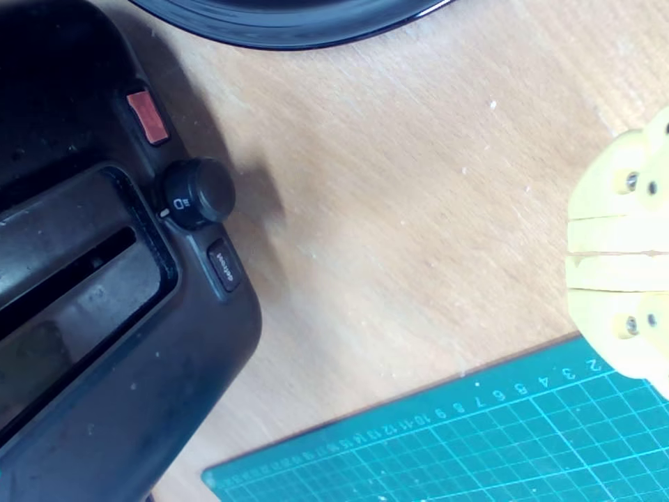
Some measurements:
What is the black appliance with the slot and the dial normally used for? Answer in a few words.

Toasting bread

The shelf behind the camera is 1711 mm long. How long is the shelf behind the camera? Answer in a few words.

1711 mm

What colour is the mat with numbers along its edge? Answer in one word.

Green

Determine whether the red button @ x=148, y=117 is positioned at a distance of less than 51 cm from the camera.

Yes.

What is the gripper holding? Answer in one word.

Nothing

